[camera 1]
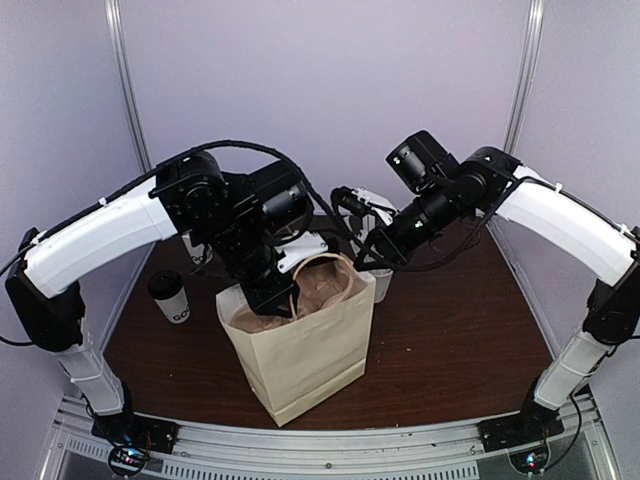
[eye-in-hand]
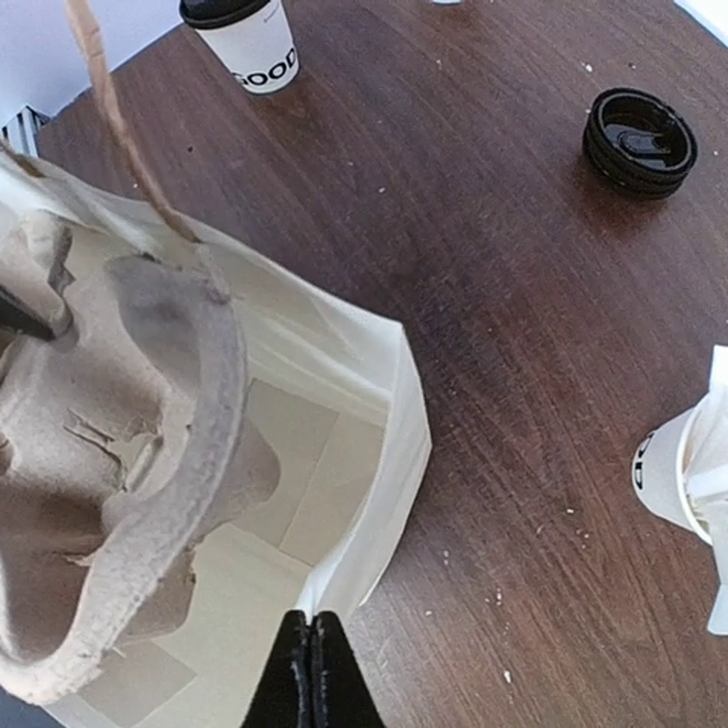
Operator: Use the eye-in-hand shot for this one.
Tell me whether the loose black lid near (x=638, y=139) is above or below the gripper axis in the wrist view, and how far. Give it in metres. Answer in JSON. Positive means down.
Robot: {"down_m": -0.117}
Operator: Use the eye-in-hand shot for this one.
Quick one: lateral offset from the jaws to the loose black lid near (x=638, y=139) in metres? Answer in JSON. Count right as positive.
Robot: {"right_m": 0.258}
